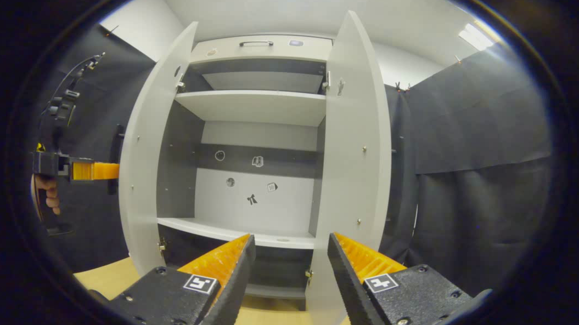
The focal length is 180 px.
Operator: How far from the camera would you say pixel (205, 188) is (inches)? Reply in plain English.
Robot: Relative to the camera, pixel (205, 188) sits at a depth of 26.9 inches.
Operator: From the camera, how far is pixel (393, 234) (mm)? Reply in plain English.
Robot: Seen from the camera, pixel (393, 234) lies at a depth of 900 millimetres.
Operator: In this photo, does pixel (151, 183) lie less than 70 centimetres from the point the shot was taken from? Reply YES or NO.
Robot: YES
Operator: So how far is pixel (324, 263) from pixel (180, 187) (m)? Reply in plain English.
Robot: Pixel (324, 263) and pixel (180, 187) sit about 0.561 metres from each other.
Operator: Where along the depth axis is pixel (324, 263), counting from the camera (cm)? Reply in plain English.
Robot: The distance between the lens and pixel (324, 263) is 29.5 centimetres.
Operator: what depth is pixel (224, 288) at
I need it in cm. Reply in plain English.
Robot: The camera is separated from pixel (224, 288) by 6.6 centimetres.
